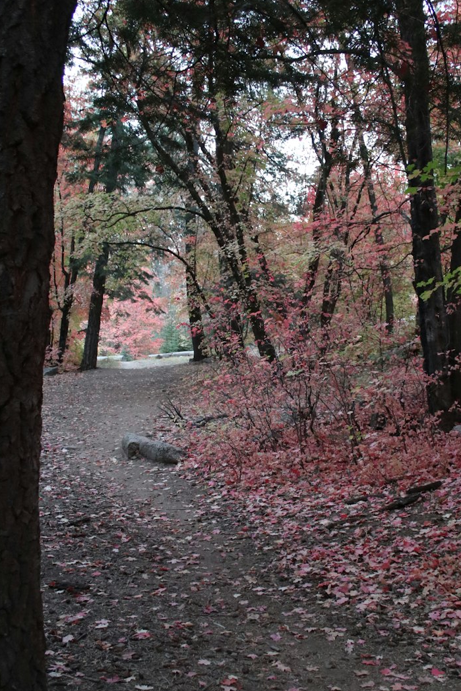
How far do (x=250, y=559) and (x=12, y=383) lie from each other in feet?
13.7

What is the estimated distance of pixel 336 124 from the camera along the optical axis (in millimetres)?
10458

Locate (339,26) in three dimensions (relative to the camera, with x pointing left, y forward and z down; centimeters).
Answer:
(-78, 446, -229)

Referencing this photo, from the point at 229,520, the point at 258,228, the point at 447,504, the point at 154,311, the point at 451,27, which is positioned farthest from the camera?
the point at 154,311

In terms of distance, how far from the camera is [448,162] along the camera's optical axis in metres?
10.9

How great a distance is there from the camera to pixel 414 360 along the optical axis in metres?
10.4

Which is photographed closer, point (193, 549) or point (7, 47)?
point (7, 47)

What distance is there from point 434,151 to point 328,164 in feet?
12.6

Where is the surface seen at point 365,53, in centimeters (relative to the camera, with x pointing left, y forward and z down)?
(-100, 462, -217)

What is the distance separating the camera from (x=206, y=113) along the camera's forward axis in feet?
19.5

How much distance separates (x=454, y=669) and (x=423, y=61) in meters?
4.48

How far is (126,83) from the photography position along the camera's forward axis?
5782mm

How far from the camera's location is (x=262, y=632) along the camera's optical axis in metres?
4.72

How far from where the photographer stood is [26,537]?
292 cm

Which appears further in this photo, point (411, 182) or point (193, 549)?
point (411, 182)

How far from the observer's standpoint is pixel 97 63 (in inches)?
210

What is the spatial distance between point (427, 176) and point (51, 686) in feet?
21.0

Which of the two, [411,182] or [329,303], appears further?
[329,303]

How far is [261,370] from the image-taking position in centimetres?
1072

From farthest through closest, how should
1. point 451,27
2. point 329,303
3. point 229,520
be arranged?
point 329,303 > point 229,520 > point 451,27

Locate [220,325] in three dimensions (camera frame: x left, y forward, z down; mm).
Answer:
(213, 13988, -455)

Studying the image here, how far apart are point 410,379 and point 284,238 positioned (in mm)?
6203

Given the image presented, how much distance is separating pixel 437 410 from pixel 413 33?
16.7 feet
